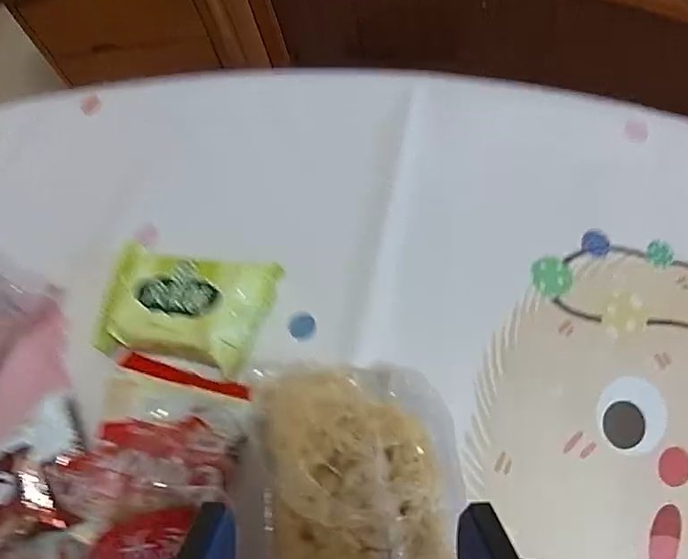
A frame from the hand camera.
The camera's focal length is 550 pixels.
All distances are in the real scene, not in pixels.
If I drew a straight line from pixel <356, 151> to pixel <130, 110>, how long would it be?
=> 5 inches.
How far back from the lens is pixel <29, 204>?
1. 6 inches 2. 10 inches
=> 2.
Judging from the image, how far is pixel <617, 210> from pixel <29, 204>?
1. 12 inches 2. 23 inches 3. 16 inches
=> 1.
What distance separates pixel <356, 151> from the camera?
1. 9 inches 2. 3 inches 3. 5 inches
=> 1.
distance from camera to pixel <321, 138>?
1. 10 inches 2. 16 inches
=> 1.
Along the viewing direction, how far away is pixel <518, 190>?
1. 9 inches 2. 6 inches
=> 1.
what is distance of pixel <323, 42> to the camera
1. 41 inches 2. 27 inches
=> 1.
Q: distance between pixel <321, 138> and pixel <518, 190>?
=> 4 inches.
